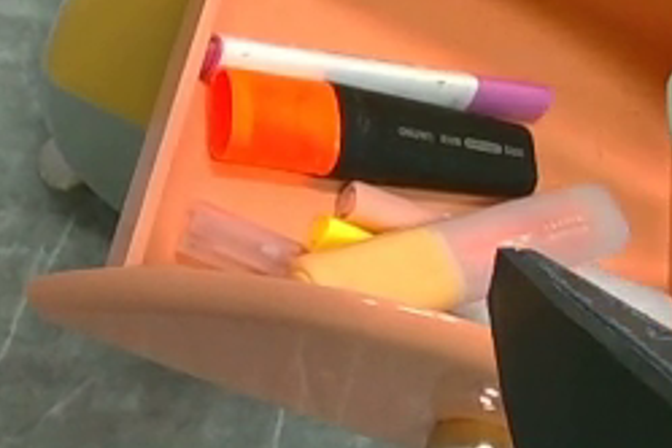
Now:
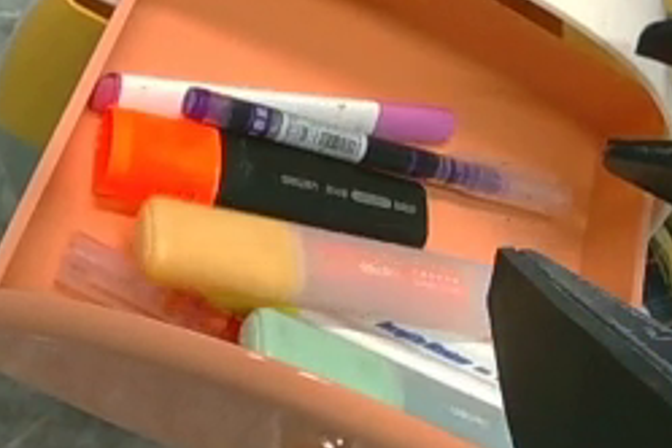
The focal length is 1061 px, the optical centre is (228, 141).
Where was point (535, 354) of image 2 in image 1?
on the gripper
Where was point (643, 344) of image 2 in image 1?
on the gripper
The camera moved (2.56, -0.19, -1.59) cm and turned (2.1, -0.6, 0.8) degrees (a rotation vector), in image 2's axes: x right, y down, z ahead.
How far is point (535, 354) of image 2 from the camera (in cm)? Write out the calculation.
In image 1: it moves with the camera, so can't triangulate
Depth by eye ≈ 12.8 cm
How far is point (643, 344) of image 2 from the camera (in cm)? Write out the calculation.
In image 1: it moves with the camera, so can't triangulate
Depth by eye ≈ 10.4 cm
